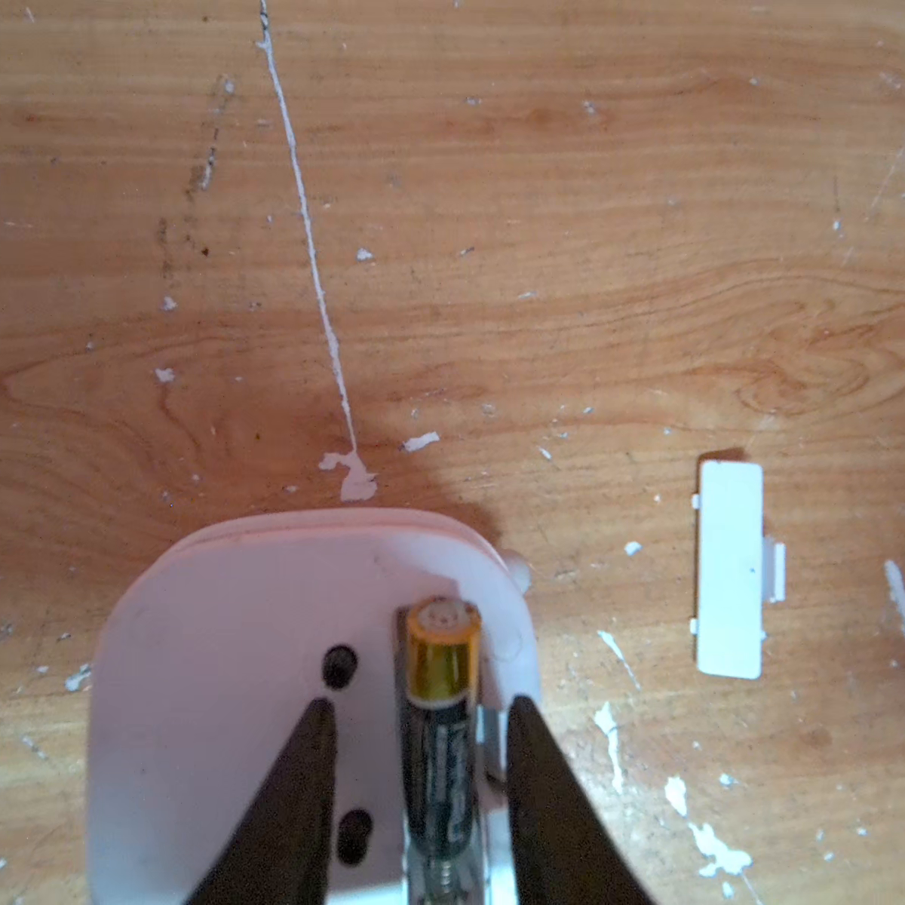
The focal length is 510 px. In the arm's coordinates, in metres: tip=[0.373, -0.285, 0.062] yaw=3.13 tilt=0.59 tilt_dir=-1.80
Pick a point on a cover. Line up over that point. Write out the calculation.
Cover: at (729, 569)
Spot straight below the gripper: (420, 725)
Offset right in the picture ≈ 0.095 m
Offset up in the picture ≈ 0.020 m
Picture right, in the arm's axes = (cos(yaw), sin(yaw)) = (cos(3.13), sin(3.13)) = (-1.000, 0.012)
Picture up, in the arm's axes = (-sin(yaw), cos(yaw)) = (-0.012, -1.000)
Move = offset right × picture right + offset up × picture up = 0.095 × (-1.000, 0.012) + 0.020 × (-0.012, -1.000) = (-0.095, -0.019) m
Goal = tip + move = (0.373, -0.285) + (-0.095, -0.019) = (0.278, -0.304) m
Length of the move = √((-0.095)² + (-0.019)²) = 0.097 m
Lined up already (within 0.02 m)? 0.097 ≥ 0.02, so no
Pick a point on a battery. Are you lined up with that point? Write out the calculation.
Battery: at (440, 707)
Spot straight below the gripper: (420, 725)
Offset right in the picture ≈ 0.002 m
Offset up in the picture ≈ 0.006 m
Picture right, in the arm's axes = (cos(yaw), sin(yaw)) = (cos(3.13), sin(3.13)) = (-1.000, 0.012)
Picture up, in the arm's axes = (-sin(yaw), cos(yaw)) = (-0.012, -1.000)
Move = offset right × picture right + offset up × picture up = 0.002 × (-1.000, 0.012) + 0.006 × (-0.012, -1.000) = (-0.002, -0.006) m
Goal = tip + move = (0.373, -0.285) + (-0.002, -0.006) = (0.371, -0.291) m
Length of the move = √((-0.002)² + (-0.006)²) = 0.006 m
Lined up (within 0.02 m)? 0.006 < 0.02, so yes
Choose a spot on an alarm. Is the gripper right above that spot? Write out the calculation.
Alarm: at (237, 667)
Spot straight below the gripper: (420, 725)
Offset right in the picture ≈ -0.034 m
Offset up in the picture ≈ 0.010 m
Picture right, in the arm's axes = (cos(yaw), sin(yaw)) = (cos(3.13), sin(3.13)) = (-1.000, 0.012)
Picture up, in the arm's axes = (-sin(yaw), cos(yaw)) = (-0.012, -1.000)
Move = offset right × picture right + offset up × picture up = -0.034 × (-1.000, 0.012) + 0.010 × (-0.012, -1.000) = (0.034, -0.010) m
Goal = tip + move = (0.373, -0.285) + (0.034, -0.010) = (0.407, -0.295) m
Length of the move = √(0.034² + (-0.010)²) = 0.035 m
Lined up (within 0.02 m)? 0.035 ≥ 0.02, so no
